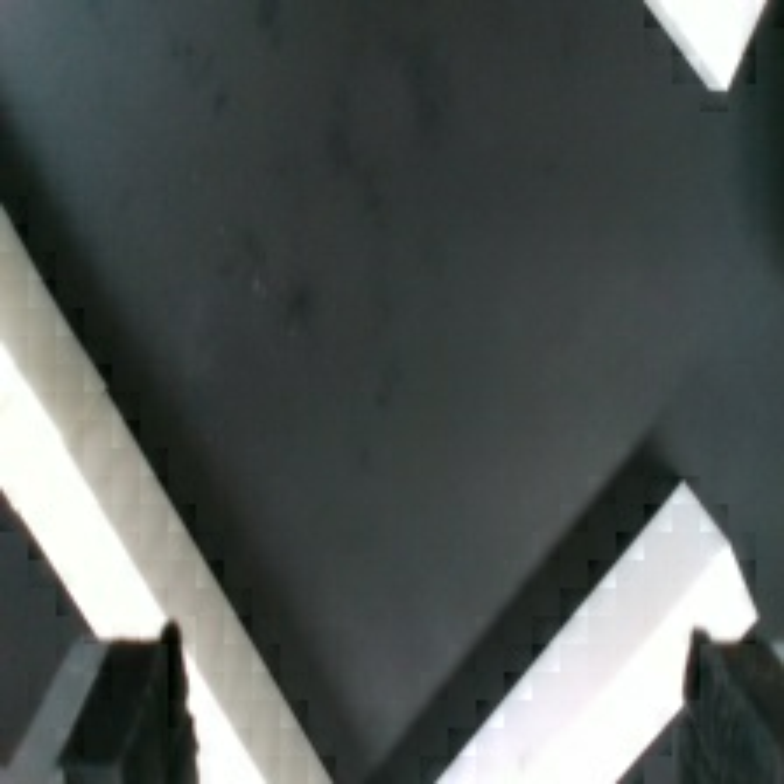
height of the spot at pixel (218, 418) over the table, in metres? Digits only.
0.000
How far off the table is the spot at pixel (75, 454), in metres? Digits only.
0.029
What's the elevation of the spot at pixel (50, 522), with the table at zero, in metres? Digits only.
0.033
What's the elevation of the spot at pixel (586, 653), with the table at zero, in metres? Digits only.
0.017
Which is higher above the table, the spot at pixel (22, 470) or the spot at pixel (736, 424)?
spot at pixel (22, 470)
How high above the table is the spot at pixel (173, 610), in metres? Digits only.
0.030
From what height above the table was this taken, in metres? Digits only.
0.192
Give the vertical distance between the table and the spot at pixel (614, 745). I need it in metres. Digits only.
0.031
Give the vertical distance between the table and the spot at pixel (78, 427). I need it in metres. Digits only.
0.022
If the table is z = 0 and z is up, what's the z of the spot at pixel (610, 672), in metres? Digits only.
0.028
